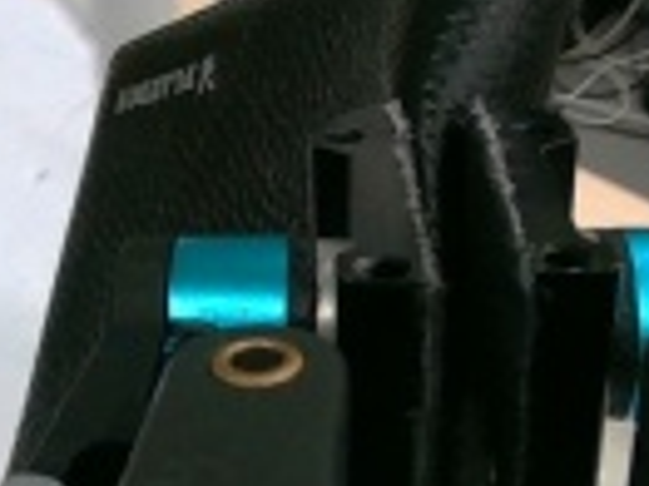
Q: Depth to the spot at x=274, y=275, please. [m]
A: 0.093
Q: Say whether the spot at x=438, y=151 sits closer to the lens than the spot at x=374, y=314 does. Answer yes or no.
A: No.
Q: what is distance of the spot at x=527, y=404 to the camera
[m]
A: 0.089
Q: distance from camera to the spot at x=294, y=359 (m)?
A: 0.078
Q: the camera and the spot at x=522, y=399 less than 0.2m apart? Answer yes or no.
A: Yes.
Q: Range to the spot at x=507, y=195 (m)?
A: 0.096
